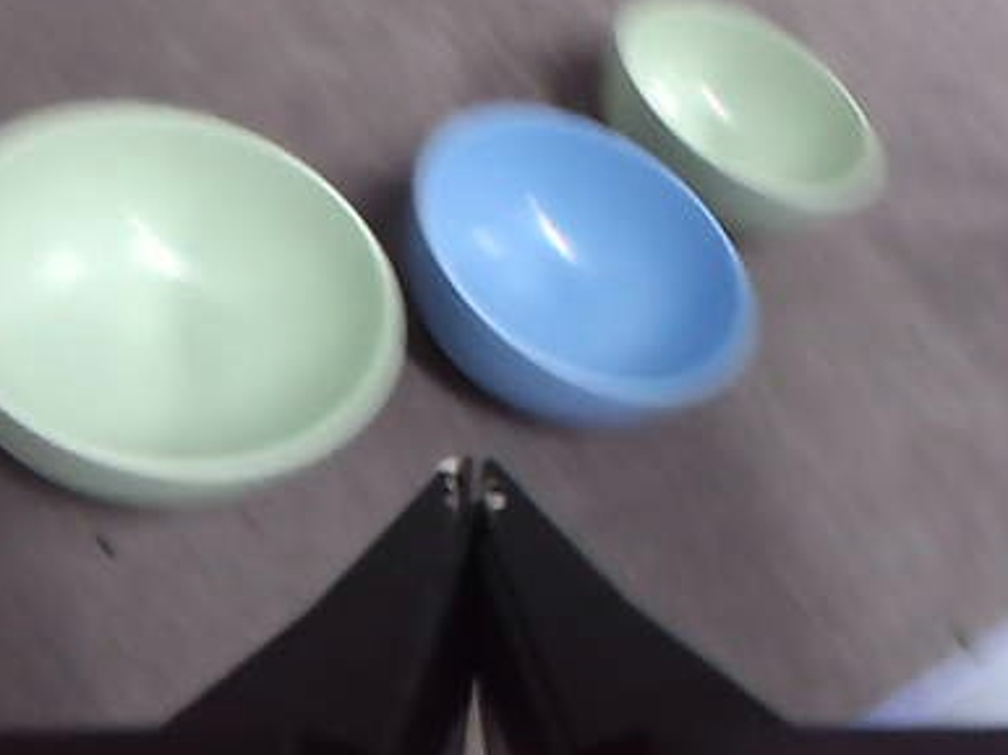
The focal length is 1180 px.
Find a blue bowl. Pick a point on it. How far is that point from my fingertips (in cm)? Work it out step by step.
Where the fingertips would meet: at (470, 502), depth ~ 13.3 cm
Blue bowl: at (578, 262), depth ~ 49.6 cm
Ahead = object depth - fingertip depth = 49.6 - 13.3 = 36.3 cm
Right of the fingertips ~ 4.5 cm
Down from the fingertips ~ -2.7 cm
Straight-line distance = sqrt(ahead**2 + right**2 + down**2) = sqrt(36.3**2 + 4.5**2 + (-2.7)**2) = 36.7 cm
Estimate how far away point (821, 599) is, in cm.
44.3
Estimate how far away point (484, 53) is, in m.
0.586
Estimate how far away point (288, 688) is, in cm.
8.4
